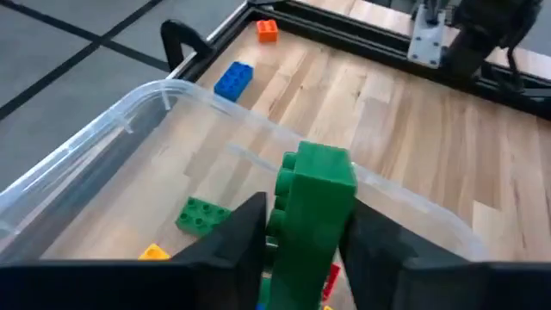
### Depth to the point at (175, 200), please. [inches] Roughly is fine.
12 in

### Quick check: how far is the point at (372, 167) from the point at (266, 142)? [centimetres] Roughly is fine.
14 cm

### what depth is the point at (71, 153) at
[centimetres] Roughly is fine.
17 cm

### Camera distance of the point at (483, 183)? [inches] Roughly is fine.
14 in

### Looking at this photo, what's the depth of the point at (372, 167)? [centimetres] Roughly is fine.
35 cm

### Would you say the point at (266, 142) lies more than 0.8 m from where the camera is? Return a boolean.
False

